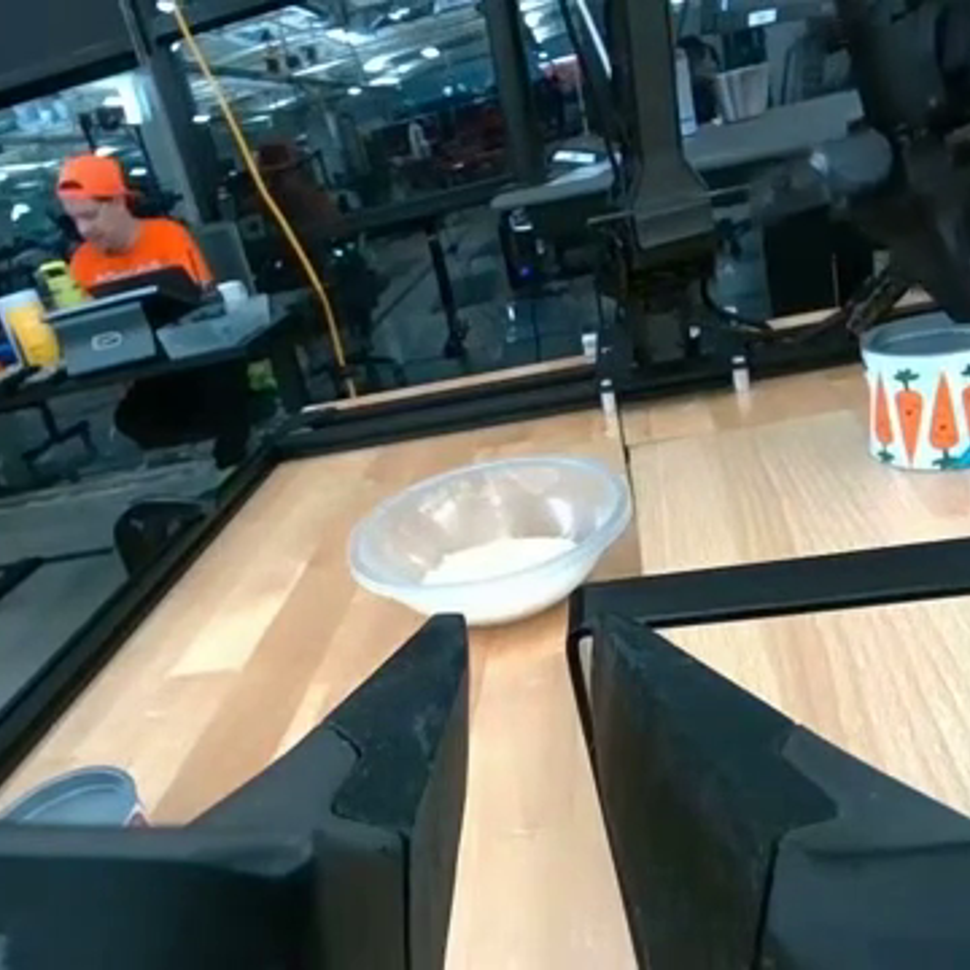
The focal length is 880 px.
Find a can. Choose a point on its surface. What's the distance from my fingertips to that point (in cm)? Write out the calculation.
Where the fingertips would meet: at (525, 646), depth ~ 11.0 cm
Can: at (936, 362), depth ~ 38.5 cm
Ahead = object depth - fingertip depth = 38.5 - 11.0 = 27.5 cm
Right of the fingertips ~ 20.9 cm
Down from the fingertips ~ -7.8 cm
Total distance = sqrt(ahead**2 + right**2 + down**2) = sqrt(27.5**2 + 20.9**2 + (-7.8)**2) = 35.4 cm
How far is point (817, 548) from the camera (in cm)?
37.2
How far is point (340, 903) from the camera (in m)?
0.038
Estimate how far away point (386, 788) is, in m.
0.063
